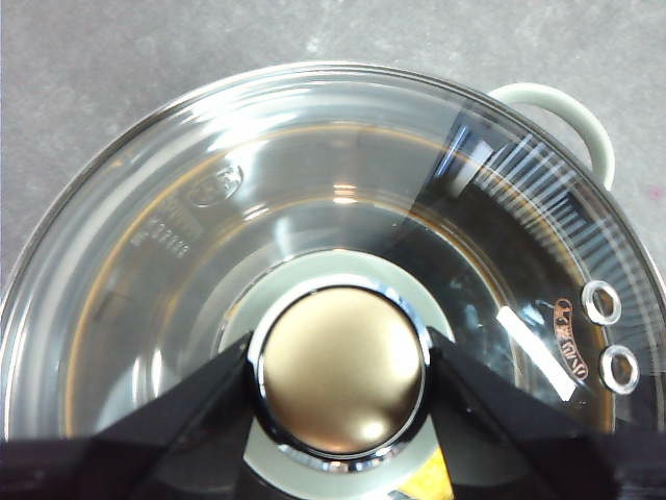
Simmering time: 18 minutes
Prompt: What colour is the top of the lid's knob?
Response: The top of the knob is gold.

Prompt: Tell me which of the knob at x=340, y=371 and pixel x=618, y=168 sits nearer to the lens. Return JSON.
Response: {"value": "knob at x=340, y=371"}

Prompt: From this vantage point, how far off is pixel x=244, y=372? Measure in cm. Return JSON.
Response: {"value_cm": 9.7}

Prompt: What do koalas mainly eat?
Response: Koalas mainly eat eucalyptus leaves.

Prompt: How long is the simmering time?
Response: The simmering time is 18 minutes.

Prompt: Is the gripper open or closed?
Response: The gripper is partly open, with its fingers on either side of the knob.

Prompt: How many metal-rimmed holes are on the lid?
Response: There are two metal-rimmed holes on the lid.

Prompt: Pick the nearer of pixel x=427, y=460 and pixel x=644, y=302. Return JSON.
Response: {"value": "pixel x=427, y=460"}

